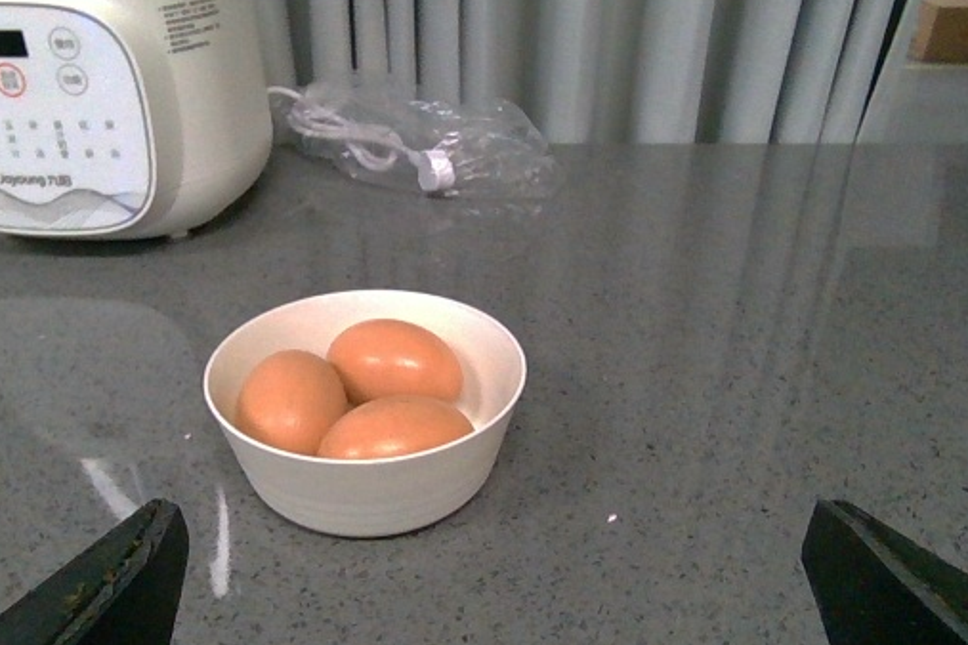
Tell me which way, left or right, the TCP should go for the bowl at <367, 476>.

left

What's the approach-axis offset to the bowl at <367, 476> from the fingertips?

4.4 inches

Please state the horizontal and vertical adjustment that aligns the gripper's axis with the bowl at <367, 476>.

left: 1.0 inches / down: 3.3 inches

